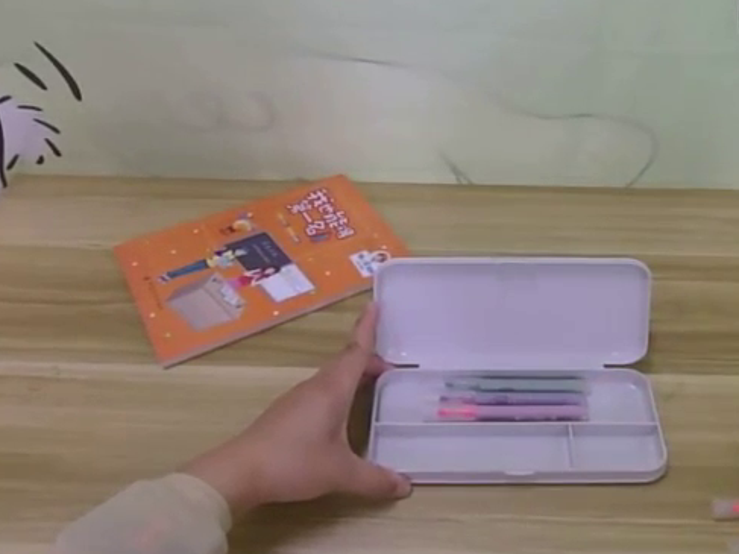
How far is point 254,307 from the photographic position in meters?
0.667

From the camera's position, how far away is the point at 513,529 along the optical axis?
0.531 m

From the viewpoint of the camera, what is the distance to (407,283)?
58.6 cm

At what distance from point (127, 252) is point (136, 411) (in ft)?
0.565

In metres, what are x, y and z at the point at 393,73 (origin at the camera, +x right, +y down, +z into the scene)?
(0.021, -0.198, 0.673)

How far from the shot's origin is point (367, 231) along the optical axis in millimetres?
721

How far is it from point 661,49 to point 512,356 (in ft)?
1.008

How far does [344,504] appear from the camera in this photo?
54.7 centimetres

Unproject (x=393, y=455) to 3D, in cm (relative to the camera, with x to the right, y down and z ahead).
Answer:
(1.8, 13.3, 56.5)

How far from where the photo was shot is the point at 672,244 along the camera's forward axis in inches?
27.45

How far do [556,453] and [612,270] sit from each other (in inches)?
5.84

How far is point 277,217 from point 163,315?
0.145 metres

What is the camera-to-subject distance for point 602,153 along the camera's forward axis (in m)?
0.727

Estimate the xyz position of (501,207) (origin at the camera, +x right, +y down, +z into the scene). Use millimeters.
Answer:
(129, -75, 758)

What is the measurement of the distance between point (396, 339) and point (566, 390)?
0.132m

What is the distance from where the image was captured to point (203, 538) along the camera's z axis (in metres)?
0.439

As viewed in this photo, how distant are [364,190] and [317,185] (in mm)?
47

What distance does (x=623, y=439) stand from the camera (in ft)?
1.846
